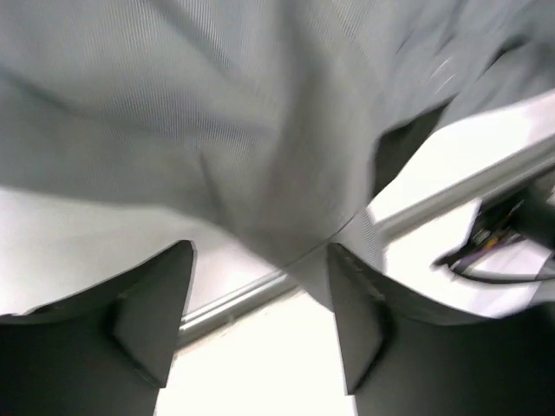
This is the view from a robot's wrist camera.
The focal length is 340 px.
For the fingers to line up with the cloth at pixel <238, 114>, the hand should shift 1 cm left.
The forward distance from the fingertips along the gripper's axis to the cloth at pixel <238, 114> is 5 cm.
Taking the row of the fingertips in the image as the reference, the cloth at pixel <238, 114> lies above it.
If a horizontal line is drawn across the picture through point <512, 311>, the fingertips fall above it.
